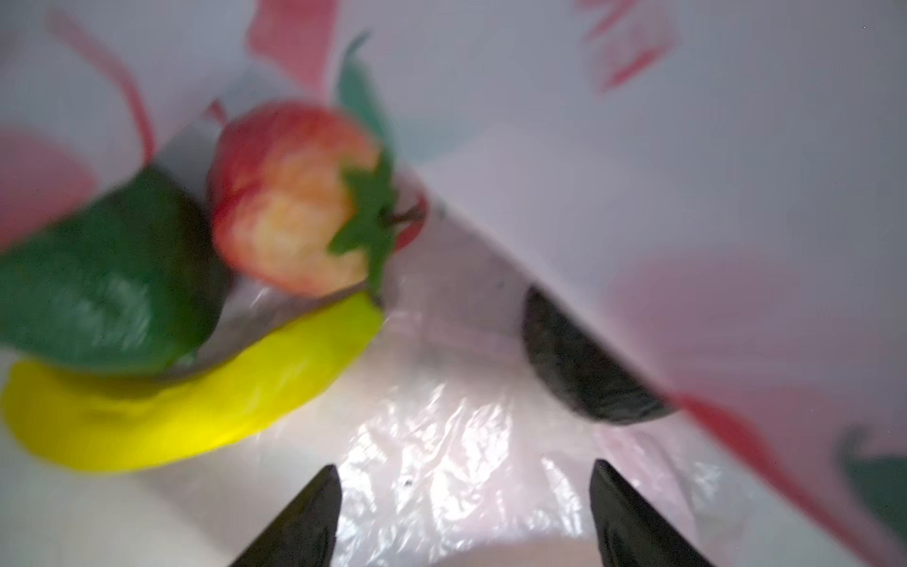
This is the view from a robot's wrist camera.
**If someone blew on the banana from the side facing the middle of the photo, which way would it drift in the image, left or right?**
left

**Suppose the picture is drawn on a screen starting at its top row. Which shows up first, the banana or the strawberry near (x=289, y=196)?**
the strawberry

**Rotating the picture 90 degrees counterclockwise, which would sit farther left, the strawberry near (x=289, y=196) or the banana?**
the strawberry

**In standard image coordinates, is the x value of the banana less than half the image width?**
yes

